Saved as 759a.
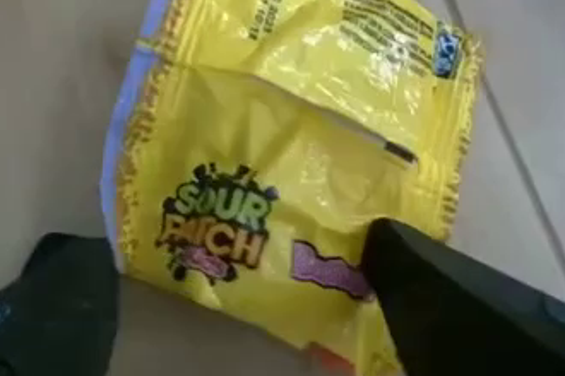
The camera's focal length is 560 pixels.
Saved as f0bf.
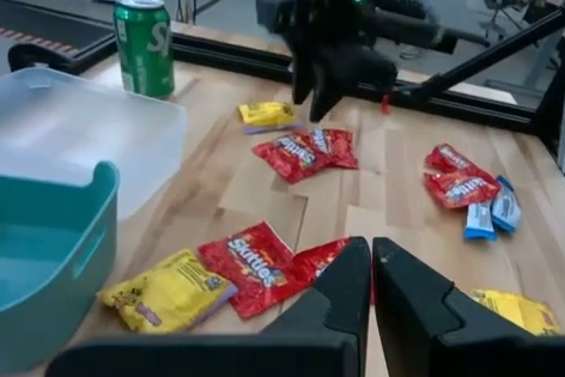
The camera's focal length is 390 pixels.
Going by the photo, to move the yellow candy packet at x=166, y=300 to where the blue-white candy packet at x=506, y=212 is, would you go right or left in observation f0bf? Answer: Right
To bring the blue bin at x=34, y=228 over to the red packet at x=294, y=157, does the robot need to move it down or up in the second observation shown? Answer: Up
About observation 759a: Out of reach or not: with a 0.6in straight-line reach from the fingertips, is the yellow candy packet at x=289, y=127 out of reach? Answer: Yes
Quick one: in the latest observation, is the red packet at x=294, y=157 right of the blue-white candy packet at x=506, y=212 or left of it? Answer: Left
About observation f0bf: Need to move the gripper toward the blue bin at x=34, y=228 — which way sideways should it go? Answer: Left
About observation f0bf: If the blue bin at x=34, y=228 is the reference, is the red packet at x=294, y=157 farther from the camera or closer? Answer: Farther
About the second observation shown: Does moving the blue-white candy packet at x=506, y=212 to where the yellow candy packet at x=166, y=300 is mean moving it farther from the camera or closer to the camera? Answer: Closer
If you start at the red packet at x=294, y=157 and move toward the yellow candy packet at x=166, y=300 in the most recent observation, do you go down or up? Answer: Down
